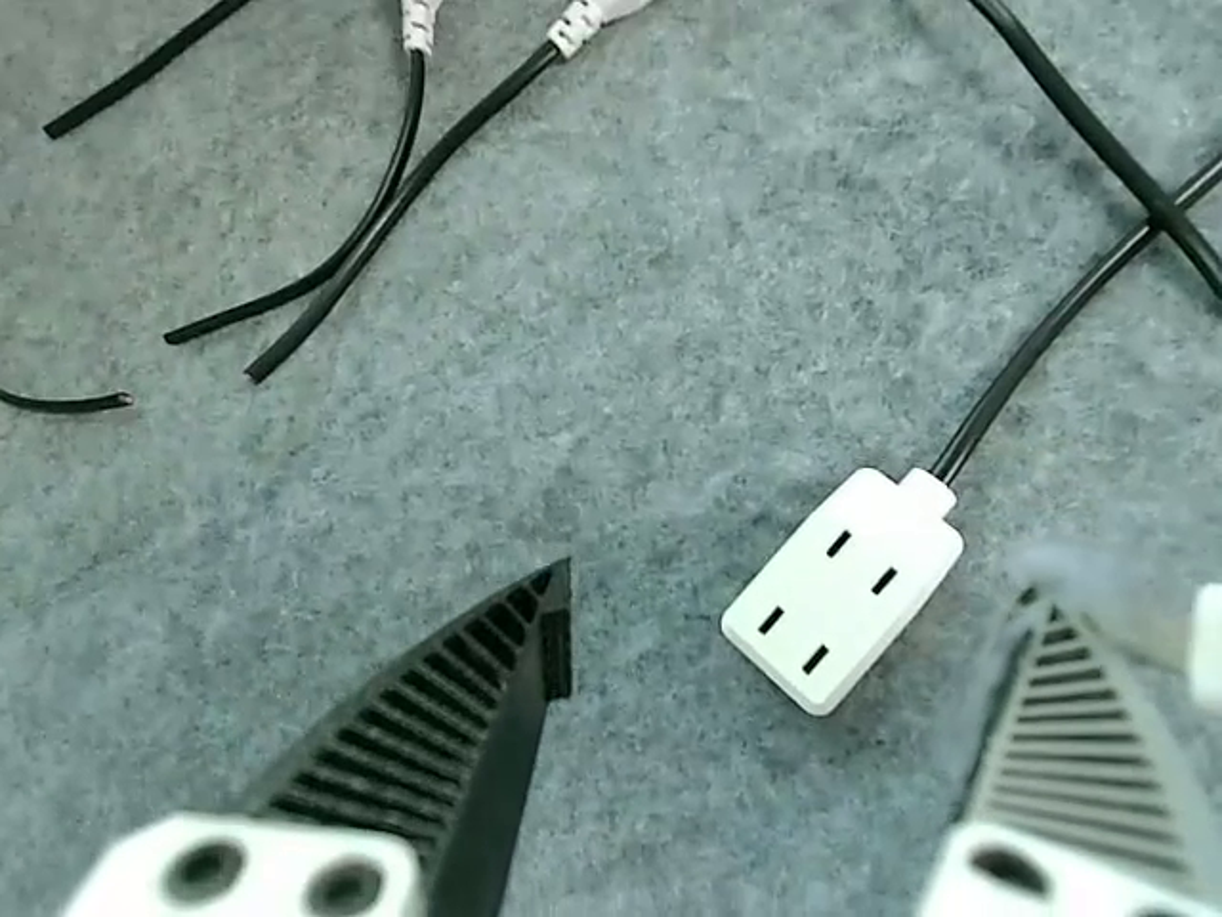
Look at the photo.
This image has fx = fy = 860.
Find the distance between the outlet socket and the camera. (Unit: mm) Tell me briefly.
Estimated at 180 mm.
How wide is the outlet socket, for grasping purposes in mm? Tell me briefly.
Best guess: 29 mm.
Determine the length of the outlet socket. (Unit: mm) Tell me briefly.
56 mm or so.
